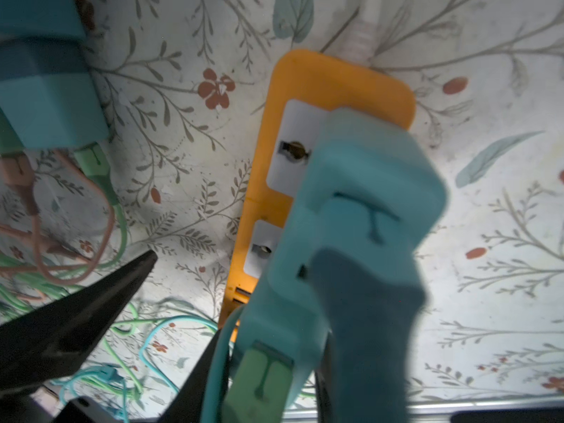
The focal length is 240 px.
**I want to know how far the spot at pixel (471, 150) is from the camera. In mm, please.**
104

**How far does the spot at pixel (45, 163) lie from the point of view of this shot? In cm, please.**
16.8

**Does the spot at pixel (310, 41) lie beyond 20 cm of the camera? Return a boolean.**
False

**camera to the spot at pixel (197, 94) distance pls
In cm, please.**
12.0

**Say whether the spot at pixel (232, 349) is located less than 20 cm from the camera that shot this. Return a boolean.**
True

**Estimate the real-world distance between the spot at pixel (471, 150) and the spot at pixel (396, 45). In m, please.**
0.053

